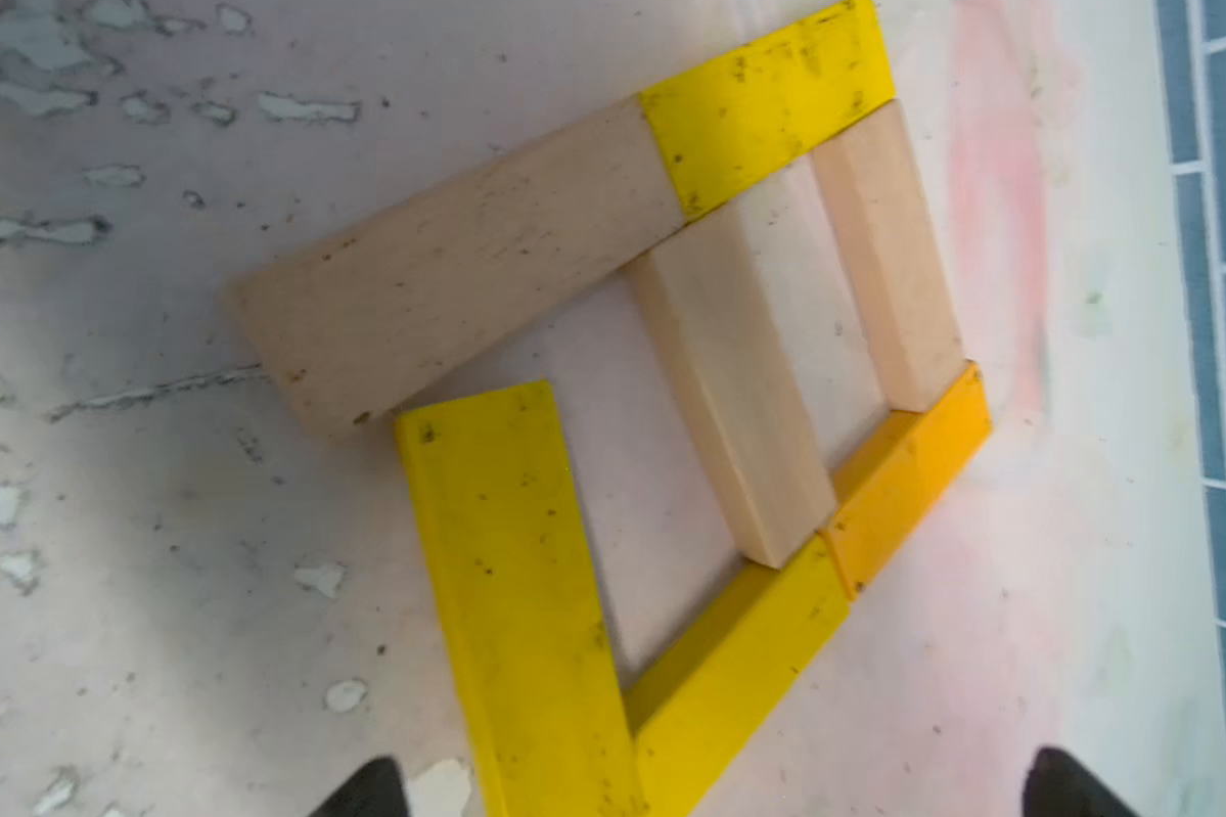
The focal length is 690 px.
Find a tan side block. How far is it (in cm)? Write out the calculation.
Pixel: (384, 305)
Edges: (267, 368), (666, 175)
Span in the image = √((666 − 267)² + (368 − 175)²) = 443 px
Actual span ≈ 8.8 cm
Distance from the camera = focal length × actual span / span in the image = 690 × 8.8 / 443 = 13.7 cm
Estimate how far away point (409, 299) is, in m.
0.13
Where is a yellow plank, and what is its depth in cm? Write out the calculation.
Pixel: (706, 696)
Edges: (662, 657), (755, 732)
Span in the image = √((755 − 662)² + (732 − 657)²) = 119 px
Actual span ≈ 3.3 cm
Distance from the camera = focal length × actual span / span in the image = 690 × 3.3 / 119 = 19.1 cm
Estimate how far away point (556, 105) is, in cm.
15.7
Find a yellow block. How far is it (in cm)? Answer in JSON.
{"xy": [739, 117], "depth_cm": 17.4}
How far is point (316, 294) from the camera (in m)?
0.12
